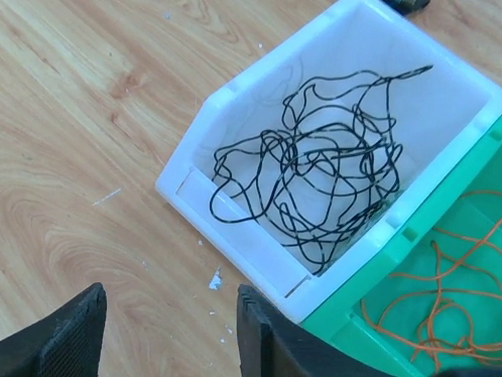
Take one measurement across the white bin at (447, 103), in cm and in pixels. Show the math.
Physical span ≈ 18.5 cm
Opposite edges: (220, 250), (426, 35)
Span in pixels = √((426 − 220)² + (250 − 35)²) = 298 px
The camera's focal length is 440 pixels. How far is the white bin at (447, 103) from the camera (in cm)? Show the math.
Distance = focal length × physical span / span in pixels = 440 × 18.5 / 298 = 27.3 cm
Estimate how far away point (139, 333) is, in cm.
26.5
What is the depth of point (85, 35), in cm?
34.8
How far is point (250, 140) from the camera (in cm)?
30.0
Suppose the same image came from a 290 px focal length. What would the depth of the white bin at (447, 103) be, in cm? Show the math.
Distance = focal length × physical span / span in pixels = 290 × 18.5 / 298 = 18.0 cm
